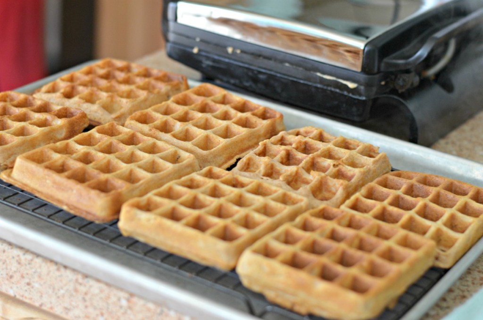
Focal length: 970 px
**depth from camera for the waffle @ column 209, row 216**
Approx. 740 mm.

